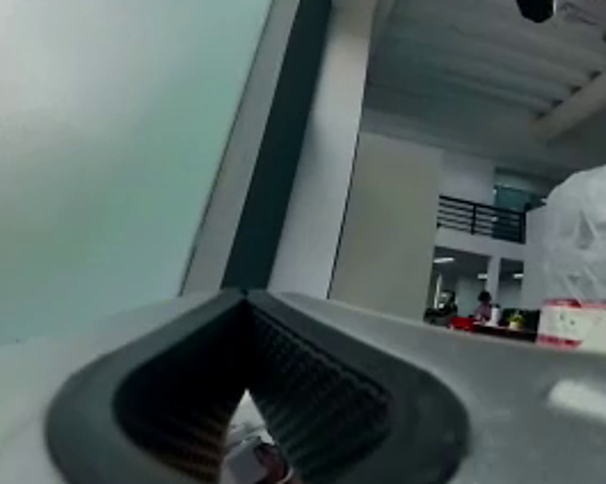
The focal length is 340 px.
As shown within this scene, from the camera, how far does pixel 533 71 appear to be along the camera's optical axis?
2230 mm

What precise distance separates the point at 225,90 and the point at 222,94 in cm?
1.3

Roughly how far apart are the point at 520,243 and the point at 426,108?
213.83 inches

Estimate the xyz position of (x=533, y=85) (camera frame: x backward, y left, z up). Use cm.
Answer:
(-240.2, -192.7, 110.4)

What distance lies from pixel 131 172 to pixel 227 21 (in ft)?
0.763

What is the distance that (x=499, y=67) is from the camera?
2.261 meters

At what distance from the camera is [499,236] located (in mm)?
7137

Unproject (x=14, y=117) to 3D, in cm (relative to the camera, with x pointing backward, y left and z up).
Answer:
(-10.6, 11.9, 4.4)

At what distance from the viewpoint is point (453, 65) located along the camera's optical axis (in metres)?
2.347

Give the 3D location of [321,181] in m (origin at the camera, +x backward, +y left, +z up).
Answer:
(-1.533, -0.085, 0.263)

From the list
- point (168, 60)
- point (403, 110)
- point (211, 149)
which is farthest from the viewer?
point (403, 110)

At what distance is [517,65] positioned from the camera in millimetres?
2191

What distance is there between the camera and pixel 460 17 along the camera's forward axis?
6.009 ft

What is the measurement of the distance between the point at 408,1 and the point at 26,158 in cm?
231.9

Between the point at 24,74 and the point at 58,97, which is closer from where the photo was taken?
the point at 24,74

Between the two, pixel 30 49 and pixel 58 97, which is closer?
pixel 30 49

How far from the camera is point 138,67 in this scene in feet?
0.615

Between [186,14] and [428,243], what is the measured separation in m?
1.492

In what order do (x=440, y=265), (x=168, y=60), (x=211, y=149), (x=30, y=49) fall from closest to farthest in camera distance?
(x=30, y=49)
(x=168, y=60)
(x=211, y=149)
(x=440, y=265)

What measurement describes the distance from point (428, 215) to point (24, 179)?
62.90 inches

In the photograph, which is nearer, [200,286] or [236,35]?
[236,35]

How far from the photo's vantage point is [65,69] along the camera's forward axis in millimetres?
123

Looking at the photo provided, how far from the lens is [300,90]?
23.11 inches
